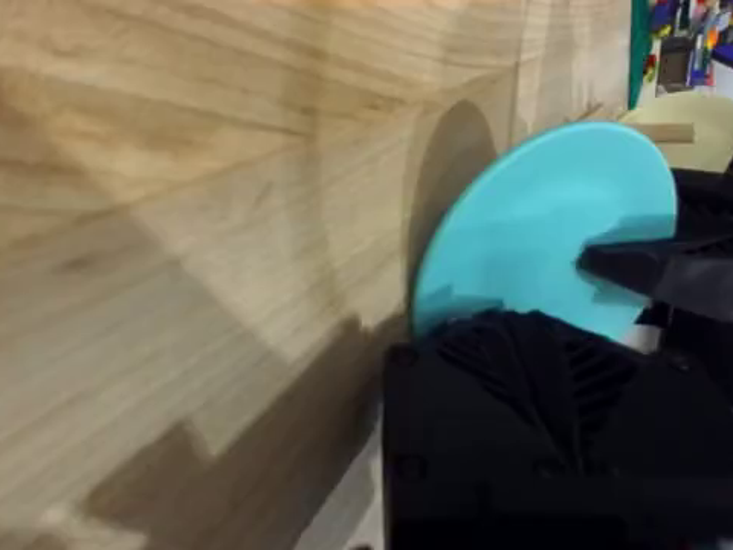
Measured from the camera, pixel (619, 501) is 10.4 centimeters away.
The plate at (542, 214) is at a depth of 19.0 centimeters.
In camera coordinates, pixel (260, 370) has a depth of 12.2 centimeters.
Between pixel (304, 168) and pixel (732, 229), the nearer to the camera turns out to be pixel (304, 168).
